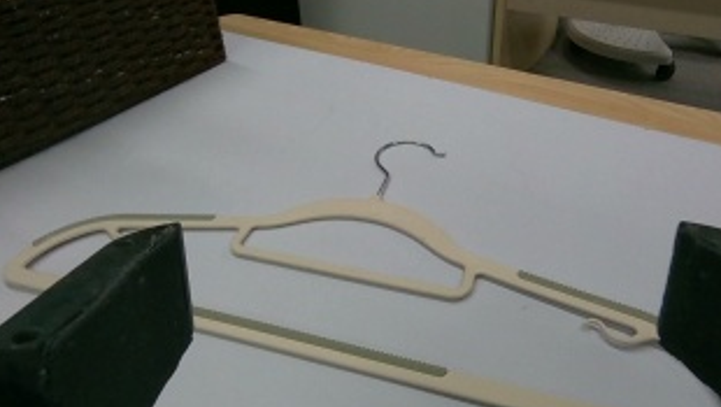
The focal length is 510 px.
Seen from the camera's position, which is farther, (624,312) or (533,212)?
(533,212)

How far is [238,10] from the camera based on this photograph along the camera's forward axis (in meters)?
1.318

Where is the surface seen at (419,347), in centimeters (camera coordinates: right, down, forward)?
(3.0, 7.3, 25.5)

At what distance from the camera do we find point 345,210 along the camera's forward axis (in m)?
0.343

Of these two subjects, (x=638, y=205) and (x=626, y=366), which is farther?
(x=638, y=205)

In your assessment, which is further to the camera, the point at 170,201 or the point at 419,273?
the point at 170,201

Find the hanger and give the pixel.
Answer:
(352, 212)

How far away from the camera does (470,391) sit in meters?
0.232

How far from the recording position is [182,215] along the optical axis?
35.5 centimetres

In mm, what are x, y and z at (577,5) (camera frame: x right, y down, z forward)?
(601, -545, 1373)

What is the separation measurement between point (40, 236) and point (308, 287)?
0.653 ft

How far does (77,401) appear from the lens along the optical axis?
63 millimetres

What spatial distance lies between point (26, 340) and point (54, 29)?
444 millimetres

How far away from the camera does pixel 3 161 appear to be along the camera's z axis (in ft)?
1.373

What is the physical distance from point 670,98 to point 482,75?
1408 millimetres

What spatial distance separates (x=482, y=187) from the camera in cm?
35.5

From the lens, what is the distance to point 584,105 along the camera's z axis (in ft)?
1.535

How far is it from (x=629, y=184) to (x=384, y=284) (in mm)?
188
